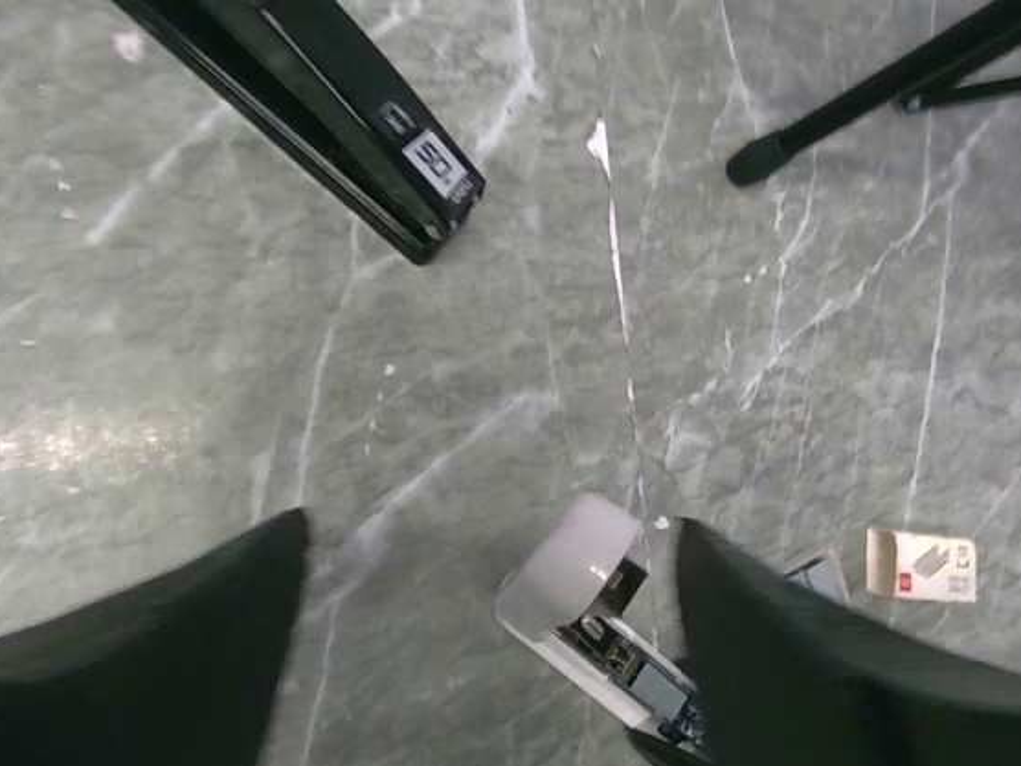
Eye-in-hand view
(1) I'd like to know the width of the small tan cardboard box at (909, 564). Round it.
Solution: 0.03 m
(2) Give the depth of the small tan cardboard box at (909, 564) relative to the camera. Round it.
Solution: 0.33 m
